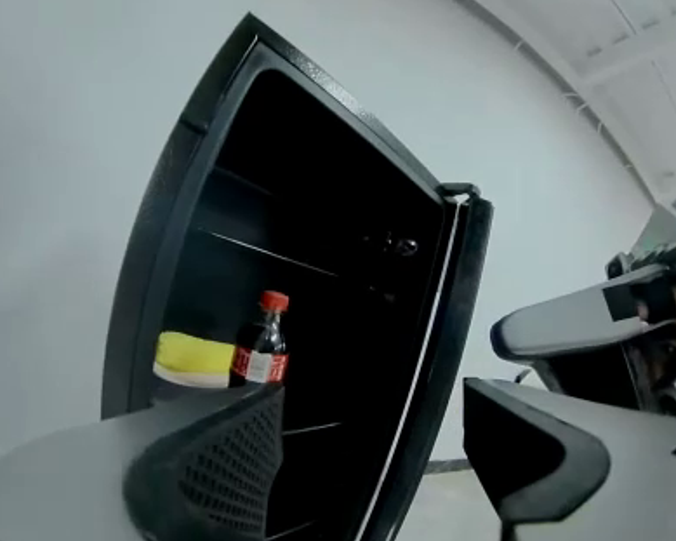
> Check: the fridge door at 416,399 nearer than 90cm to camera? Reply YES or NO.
YES
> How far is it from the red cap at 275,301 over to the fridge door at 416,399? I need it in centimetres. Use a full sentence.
The 3D distance between the red cap at 275,301 and the fridge door at 416,399 comes to 24.9cm.
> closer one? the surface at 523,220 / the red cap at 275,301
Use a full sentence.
Of the surface at 523,220 and the red cap at 275,301, the lower depth value goes to the red cap at 275,301.
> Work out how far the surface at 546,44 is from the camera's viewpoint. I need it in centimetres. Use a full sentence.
The z-distance from the camera to the surface at 546,44 is 107.2cm.
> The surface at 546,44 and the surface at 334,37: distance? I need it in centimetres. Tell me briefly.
The surface at 546,44 and the surface at 334,37 are 153.4cm apart.
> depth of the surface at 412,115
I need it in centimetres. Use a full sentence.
From the viewpoint of this photo, the surface at 412,115 is 100.1cm away.
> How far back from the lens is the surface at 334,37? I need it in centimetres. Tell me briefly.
The surface at 334,37 is at a depth of 89.1cm.
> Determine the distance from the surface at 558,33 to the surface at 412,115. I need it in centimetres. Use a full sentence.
The 3D distance between the surface at 558,33 and the surface at 412,115 comes to 147.8cm.
